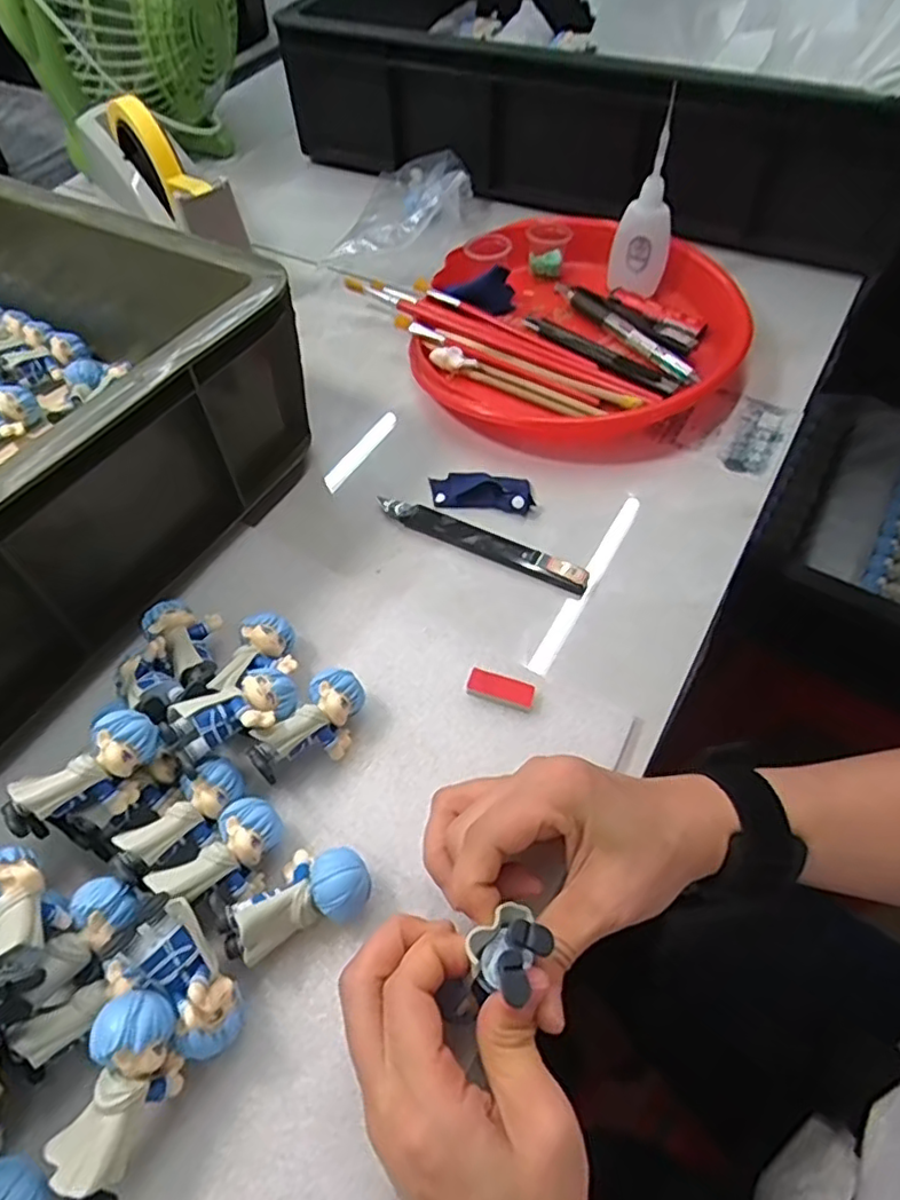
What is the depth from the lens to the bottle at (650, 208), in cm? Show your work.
Edges: (676, 83), (623, 293)
Physical span across the view ≈ 16.8 cm
Span in pixels = √((676 - 623)² + (293 - 83)²) = 217 px
Focal length ≈ 670 px
Depth = focal length · physical span / span in pixels = 670 · 16.8 / 217 = 51.9 cm
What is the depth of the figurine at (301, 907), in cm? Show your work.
Edges: (224, 934), (367, 867)
Physical span across the view ≈ 6.7 cm
Span in pixels = √((367 - 224)² + (934 - 867)²) = 158 px
Depth = focal length · physical span / span in pixels = 670 · 6.7 / 158 = 28.4 cm
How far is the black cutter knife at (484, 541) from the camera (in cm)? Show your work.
Edges: (379, 502), (587, 585)
Physical span across the view ≈ 13.7 cm
Span in pixels = √((587 - 379)² + (585 - 502)²) = 224 px
Depth = focal length · physical span / span in pixels = 670 · 13.7 / 224 = 41.0 cm
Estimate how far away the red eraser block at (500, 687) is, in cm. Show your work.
Edges: (467, 679), (535, 699)
Physical span across the view ≈ 3.7 cm
Span in pixels = √((535 - 467)² + (699 - 679)²) = 71 px
Depth = focal length · physical span / span in pixels = 670 · 3.7 / 71 = 34.9 cm
